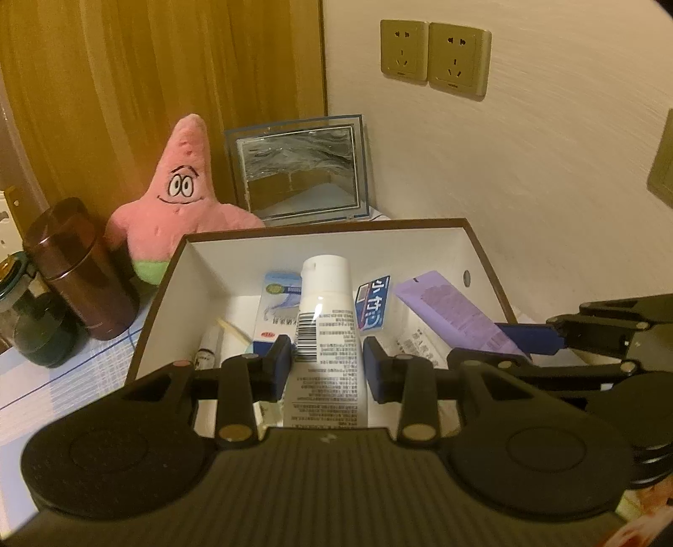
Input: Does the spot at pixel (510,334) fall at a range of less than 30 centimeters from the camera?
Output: Yes
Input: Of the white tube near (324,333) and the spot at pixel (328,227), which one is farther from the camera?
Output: spot at pixel (328,227)
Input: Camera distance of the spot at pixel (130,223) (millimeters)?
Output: 364
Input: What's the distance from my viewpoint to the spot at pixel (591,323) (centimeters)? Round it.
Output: 12
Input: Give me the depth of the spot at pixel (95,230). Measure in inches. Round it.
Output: 13
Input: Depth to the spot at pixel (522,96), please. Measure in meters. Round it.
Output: 0.25
